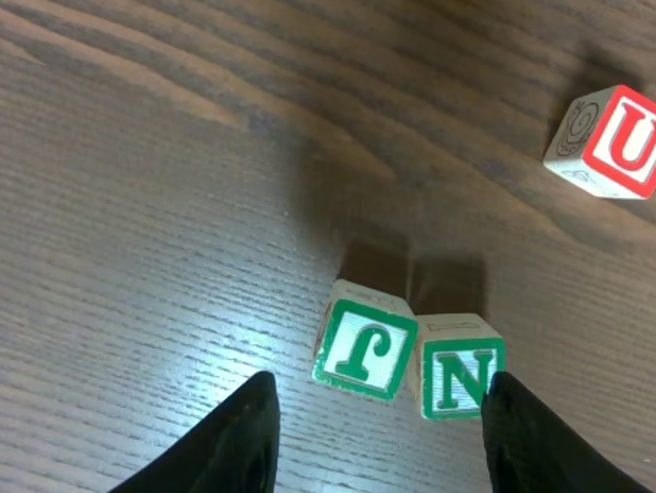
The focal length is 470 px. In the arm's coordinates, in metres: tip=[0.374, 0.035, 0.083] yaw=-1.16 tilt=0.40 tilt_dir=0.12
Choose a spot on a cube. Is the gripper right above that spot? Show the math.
Cube: at (366, 339)
Going straight down, the gripper lands at: (351, 321)
Error right in the image ≈ 0.005 m
Error up in the image ≈ -0.006 m
Image right, in the arm's axes = (cos(yaw), sin(yaw)) = (cos(-1.16), sin(-1.16)) = (0.399, -0.917)
Image up, in the arm's axes = (-sin(yaw), cos(yaw)) = (0.917, 0.399)
Move = error right * image right + error up * image up = 0.005 * (0.399, -0.917) + (-0.006) * (0.917, 0.399) = (-0.004, -0.007) m
Goal = tip + move = (0.374, 0.035) + (-0.004, -0.007) = (0.370, 0.028) m
Length of the move = sqrt((-0.004)^2 + (-0.007)^2) = 0.008 m
Lined up (within 0.02 m)? 0.008 < 0.02, so yes
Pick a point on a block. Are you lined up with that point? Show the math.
Block: at (620, 136)
Going straight down, the gripper lands at: (351, 321)
Error right in the image ≈ 0.091 m
Error up in the image ≈ 0.064 m
Image right, in the arm's axes = (cos(yaw), sin(yaw)) = (cos(-1.16), sin(-1.16)) = (0.399, -0.917)
Image up, in the arm's axes = (-sin(yaw), cos(yaw)) = (0.917, 0.399)
Move = error right * image right + error up * image up = 0.091 * (0.399, -0.917) + 0.064 * (0.917, 0.399) = (0.095, -0.058) m
Goal = tip + move = (0.374, 0.035) + (0.095, -0.058) = (0.469, -0.023) m
Length of the move = sqrt(0.095^2 + (-0.058)^2) = 0.111 m
Lined up (within 0.02 m)? 0.111 >= 0.02, so no
